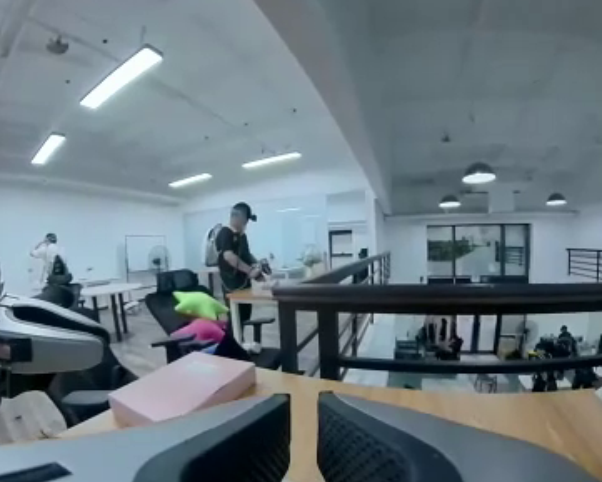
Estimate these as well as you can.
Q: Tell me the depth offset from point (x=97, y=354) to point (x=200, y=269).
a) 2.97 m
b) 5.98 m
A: b) 5.98 m
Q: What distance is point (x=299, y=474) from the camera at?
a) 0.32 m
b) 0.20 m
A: a) 0.32 m
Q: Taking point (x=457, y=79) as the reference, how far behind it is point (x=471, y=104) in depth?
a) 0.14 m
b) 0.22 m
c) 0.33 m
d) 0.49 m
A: d) 0.49 m
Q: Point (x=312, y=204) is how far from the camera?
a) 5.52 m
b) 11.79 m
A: a) 5.52 m
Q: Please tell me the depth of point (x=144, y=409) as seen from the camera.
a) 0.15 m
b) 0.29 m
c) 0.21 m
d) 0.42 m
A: d) 0.42 m
